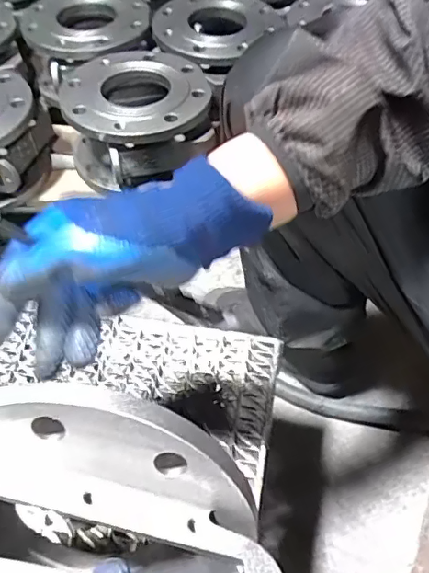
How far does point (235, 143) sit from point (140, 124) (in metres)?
0.41

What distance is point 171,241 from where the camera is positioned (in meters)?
0.28

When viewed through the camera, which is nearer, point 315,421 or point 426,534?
point 426,534

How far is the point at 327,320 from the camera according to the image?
0.57m

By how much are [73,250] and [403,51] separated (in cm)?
20.9

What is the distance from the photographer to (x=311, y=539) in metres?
0.62

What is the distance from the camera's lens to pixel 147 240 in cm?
27.8

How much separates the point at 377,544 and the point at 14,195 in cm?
64.4

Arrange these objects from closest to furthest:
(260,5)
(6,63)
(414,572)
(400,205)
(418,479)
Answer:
(400,205), (414,572), (418,479), (6,63), (260,5)

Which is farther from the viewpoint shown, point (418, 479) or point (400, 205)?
point (418, 479)

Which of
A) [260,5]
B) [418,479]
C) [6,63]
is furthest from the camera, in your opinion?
[260,5]

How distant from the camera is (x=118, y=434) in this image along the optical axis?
283 mm

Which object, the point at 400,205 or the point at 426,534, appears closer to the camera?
the point at 400,205

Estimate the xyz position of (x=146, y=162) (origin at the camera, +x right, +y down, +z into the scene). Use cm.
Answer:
(-9.6, -17.5, 72.7)

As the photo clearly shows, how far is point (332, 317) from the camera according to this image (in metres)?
0.57

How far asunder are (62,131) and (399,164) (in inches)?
28.13

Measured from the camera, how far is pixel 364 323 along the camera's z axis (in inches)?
23.15

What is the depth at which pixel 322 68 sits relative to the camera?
11.48 inches

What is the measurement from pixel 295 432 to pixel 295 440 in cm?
1.0

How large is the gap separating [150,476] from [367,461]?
1.491 feet

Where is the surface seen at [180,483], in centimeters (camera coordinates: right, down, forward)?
(-1.9, 11.2, 29.8)

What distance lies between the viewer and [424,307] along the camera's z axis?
39.1 cm

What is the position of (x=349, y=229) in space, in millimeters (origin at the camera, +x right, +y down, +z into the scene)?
(100, -42, 382)
